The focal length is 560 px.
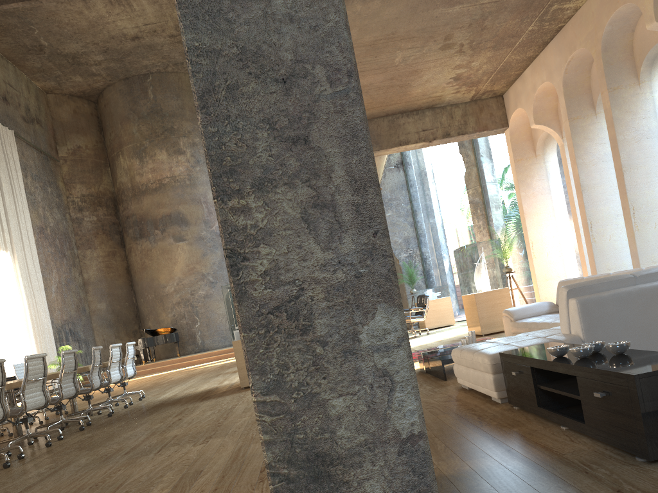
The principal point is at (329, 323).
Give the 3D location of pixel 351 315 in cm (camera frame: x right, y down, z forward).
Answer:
(6, -2, 152)

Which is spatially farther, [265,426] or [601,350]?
[601,350]

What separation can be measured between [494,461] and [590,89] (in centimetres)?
664

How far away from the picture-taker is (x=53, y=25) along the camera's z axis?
59.1ft

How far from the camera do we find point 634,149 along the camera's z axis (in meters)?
6.51

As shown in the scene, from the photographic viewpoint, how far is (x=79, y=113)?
2308 centimetres

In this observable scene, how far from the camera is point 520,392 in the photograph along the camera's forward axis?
3.54m

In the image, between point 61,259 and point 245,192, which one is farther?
point 61,259

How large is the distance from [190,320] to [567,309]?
64.6ft

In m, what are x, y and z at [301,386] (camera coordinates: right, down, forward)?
(-0.07, 0.17, 1.51)

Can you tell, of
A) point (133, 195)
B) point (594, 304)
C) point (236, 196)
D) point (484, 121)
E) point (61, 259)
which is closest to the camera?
point (236, 196)

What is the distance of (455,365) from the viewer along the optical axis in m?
4.86

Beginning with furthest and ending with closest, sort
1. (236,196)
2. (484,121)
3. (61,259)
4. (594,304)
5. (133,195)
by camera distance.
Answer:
1. (133,195)
2. (61,259)
3. (484,121)
4. (594,304)
5. (236,196)

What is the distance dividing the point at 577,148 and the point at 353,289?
7.12 meters

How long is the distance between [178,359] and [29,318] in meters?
5.12

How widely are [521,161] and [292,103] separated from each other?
8.80 metres

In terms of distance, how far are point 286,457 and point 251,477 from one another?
183cm

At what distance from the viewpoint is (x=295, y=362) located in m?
1.51

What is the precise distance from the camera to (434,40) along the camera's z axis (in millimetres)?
6820

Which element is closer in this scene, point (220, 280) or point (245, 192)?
point (245, 192)

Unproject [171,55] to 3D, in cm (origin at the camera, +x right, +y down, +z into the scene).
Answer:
(-592, -1008, 2127)

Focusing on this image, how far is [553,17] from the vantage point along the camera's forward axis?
6.82 meters

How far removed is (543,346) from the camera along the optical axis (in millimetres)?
3639
